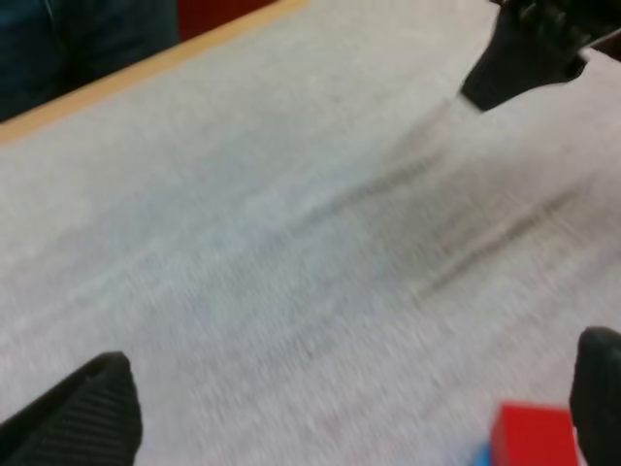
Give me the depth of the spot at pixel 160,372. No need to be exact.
46 cm from the camera.

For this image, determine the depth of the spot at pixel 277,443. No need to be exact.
The camera is 42 cm from the spot at pixel 277,443.

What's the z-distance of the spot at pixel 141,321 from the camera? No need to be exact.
Its depth is about 49 cm.

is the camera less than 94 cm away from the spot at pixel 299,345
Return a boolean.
true

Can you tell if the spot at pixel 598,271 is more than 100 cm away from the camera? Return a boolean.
false

